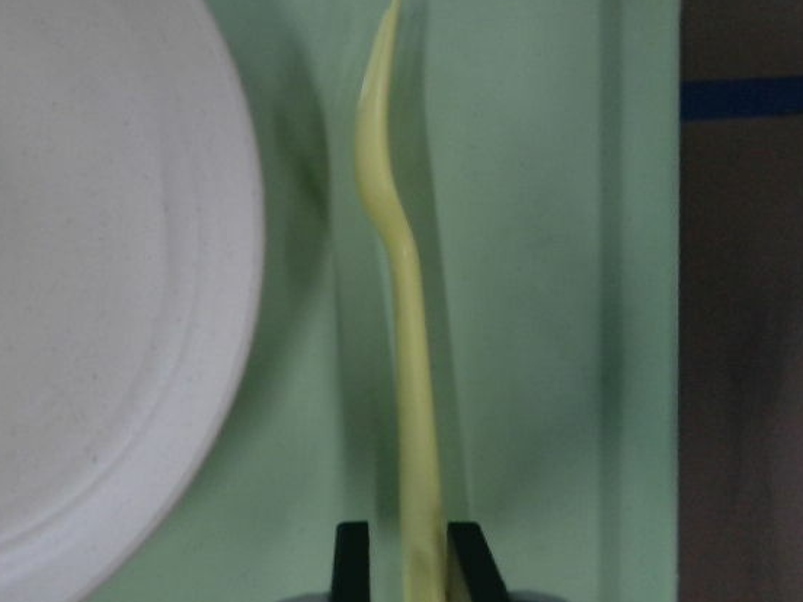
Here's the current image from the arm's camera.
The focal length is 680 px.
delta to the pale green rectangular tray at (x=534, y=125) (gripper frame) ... right: 1.3 inches, up: 4.2 inches and forward: 1.0 inches
